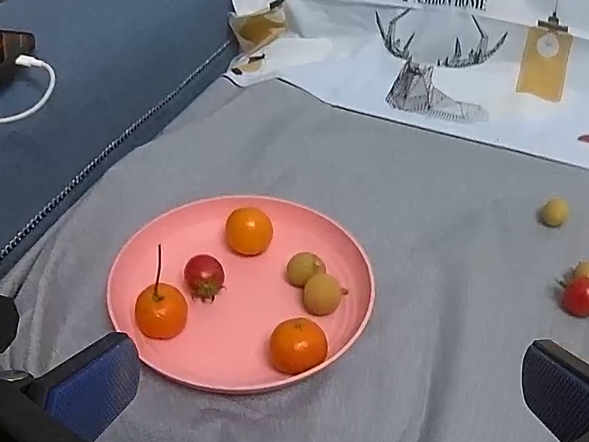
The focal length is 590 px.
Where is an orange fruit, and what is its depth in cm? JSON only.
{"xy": [299, 345], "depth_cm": 38.2}
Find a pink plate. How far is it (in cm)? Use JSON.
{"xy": [220, 349], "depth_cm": 40.9}
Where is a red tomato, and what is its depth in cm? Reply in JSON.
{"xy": [203, 273], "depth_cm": 43.7}
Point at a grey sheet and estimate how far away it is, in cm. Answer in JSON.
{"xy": [418, 413], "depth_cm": 37.8}
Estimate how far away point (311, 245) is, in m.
0.49
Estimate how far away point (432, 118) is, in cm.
68.7
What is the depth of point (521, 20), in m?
0.72
